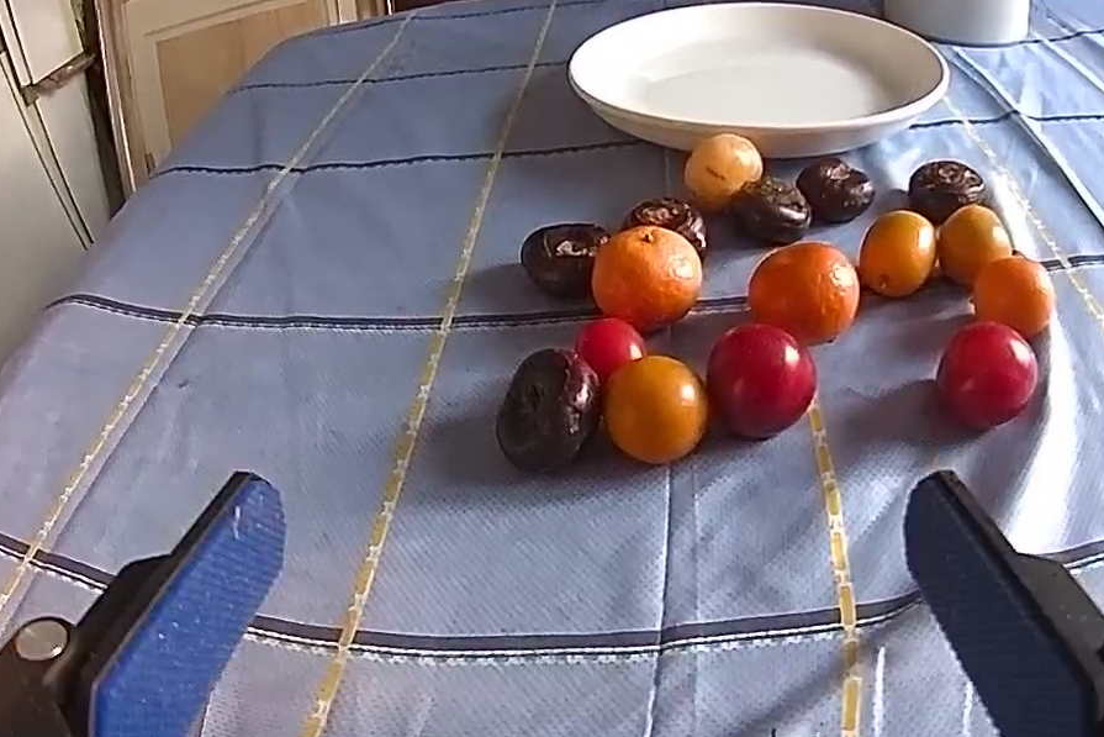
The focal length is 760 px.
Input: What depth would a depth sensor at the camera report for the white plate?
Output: approximately 53.2 cm
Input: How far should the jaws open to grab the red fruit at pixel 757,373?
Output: approximately 3.9 cm
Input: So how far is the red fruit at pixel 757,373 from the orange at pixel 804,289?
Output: approximately 5.0 cm
